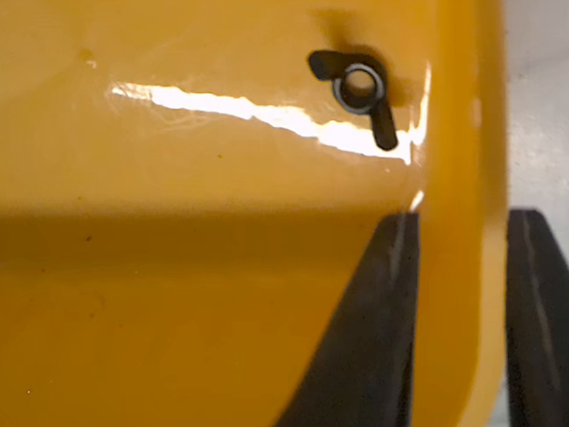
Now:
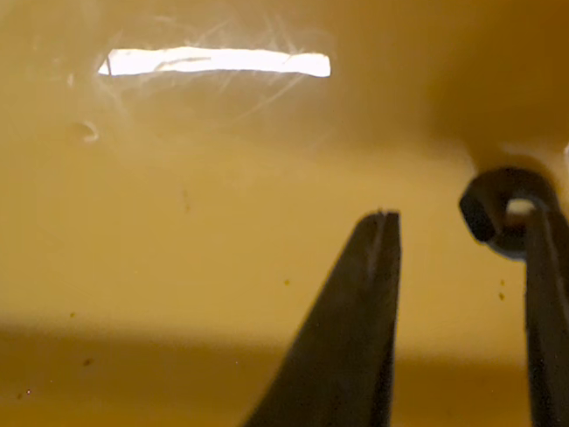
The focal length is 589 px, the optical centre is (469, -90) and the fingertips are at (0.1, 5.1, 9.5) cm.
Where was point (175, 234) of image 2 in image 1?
[145, 130]
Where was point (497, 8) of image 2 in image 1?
out of view
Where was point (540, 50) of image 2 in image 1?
out of view
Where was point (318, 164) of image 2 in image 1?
[231, 67]
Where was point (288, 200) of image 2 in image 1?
[215, 96]
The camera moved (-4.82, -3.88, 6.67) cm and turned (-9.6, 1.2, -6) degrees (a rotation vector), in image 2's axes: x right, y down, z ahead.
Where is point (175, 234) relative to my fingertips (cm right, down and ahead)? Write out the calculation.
Match in image 1: (145, 130)
Lens distortion: small
With the camera's turn undone = (145, 130) rotated by (9.6, -1.2, 6) degrees = (127, -9)
Disparity in y = -9 - 234 = -243 px
Pixels from centre = -9 - (-90) = 81 px
Depth = (focal length × move down - pixels from centre × move ahead) / disparity = (589 × (-3.88) - 81 × 6.67) / (-243) = (-2285.32 - 540.27) / (-243) = -2825.59 / (-243) = 11.6 cm
Right of the camera ≈ -5.8 cm
Down from the camera ≈ 5.9 cm
From the fingertips = (right, down, depth) - fingertips = (-5.8, 5.9, 11.6) - (0.1, 5.1, 9.5) = (-5.9, 0.8, 2.1) cm
If I closed now, would that point be between the fingertips? no
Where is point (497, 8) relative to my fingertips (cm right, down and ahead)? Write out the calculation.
Match in image 1: out of view, so can't triangulate
Depth by eye ≈ 10.5 cm
Right of the camera = (x - centre x) × depth / focal length = (497 - 469) × 10.5 / 589 = 0.5 cm
Down from the camera = (y - centre y) × depth / focal length = (8 - (-90)) × 10.5 / 589 = 1.7 cm
From the fingertips = (right, down, depth) - fingertips = (0.5, 1.7, 10.5) - (0.1, 5.1, 9.5) = (0.4, -3.4, 1.0) cm
If I closed now, would that point be between the fingertips? no
